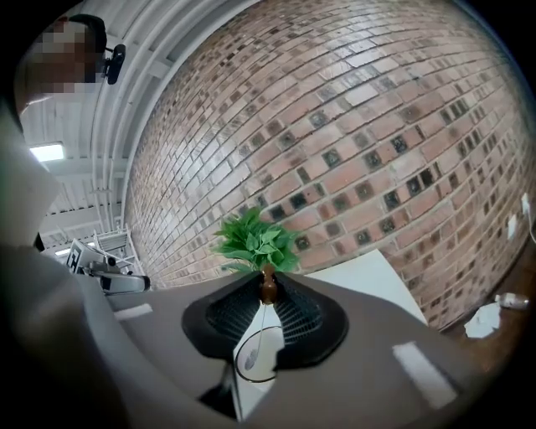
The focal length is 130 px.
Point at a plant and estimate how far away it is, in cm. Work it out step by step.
Location: (255, 241)
Endpoints: (225, 239), (293, 239)
Size in the image = 293 − 225 = 68 px
True size ≈ 16.8 cm
Distance from the camera = focal length × true size ÷ size in the image = 130 × 16.8 ÷ 68 = 32.1 cm
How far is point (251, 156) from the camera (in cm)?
40.4
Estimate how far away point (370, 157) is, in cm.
26.5
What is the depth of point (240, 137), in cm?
41.0
